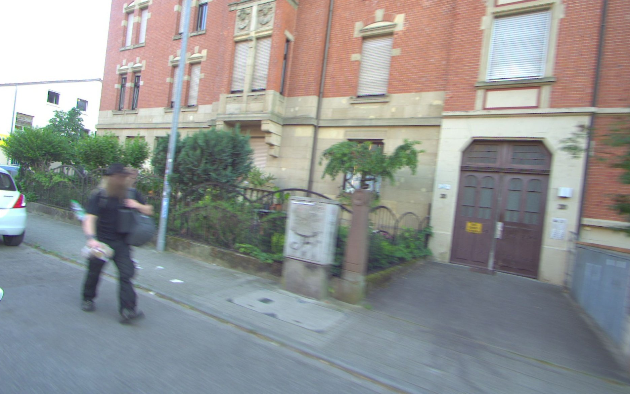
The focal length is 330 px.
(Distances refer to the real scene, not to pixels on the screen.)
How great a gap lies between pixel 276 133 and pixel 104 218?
963cm

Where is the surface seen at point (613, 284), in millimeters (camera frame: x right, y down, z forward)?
(4429, 1251, 4904)

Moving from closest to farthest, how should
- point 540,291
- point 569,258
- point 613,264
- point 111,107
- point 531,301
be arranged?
point 613,264 → point 531,301 → point 540,291 → point 569,258 → point 111,107

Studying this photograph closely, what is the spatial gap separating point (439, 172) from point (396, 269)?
4.37 metres

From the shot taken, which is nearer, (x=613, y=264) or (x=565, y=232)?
(x=613, y=264)

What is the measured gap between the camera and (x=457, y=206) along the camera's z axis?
402 inches

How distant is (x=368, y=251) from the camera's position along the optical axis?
17.9 feet

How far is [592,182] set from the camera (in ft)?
28.1

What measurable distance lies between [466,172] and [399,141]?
2.32 meters

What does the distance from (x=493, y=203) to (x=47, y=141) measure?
14.5m

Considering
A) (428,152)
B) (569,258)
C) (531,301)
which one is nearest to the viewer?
(531,301)

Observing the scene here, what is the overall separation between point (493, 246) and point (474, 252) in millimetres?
552

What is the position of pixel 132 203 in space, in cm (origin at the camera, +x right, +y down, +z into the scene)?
(-205, 7, 372)

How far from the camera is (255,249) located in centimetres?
627

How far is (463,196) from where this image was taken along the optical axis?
10.2m

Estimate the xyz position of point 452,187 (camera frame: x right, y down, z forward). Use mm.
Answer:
(4165, -276, 10093)

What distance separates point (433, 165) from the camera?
10532 millimetres

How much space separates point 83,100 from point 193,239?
125ft

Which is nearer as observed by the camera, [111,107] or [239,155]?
[239,155]

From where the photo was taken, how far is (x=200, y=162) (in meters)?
6.97

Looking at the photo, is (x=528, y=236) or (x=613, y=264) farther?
(x=528, y=236)

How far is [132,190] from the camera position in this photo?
381cm

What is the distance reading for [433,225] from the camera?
1030 centimetres
